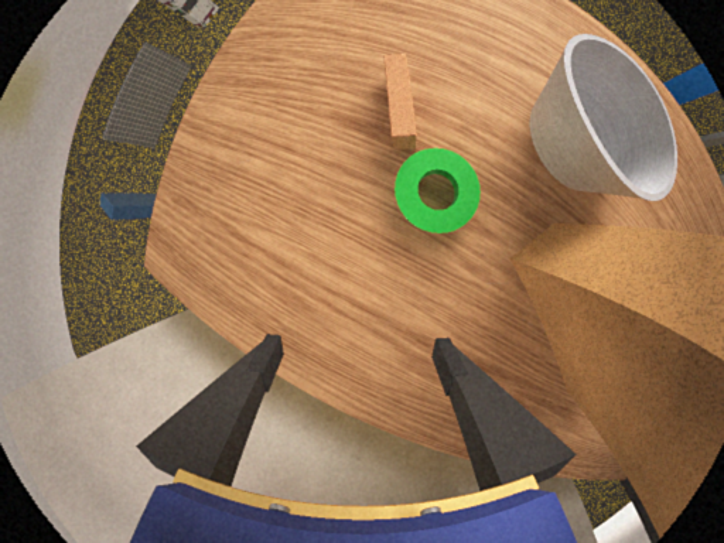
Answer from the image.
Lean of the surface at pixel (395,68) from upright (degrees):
90°
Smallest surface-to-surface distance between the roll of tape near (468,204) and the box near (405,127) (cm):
0.8cm
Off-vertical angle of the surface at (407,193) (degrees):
90°
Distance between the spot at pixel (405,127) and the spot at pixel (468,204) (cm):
7.4cm
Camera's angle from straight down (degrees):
15°
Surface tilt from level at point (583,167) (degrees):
82°
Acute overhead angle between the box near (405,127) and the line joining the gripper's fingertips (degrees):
86°
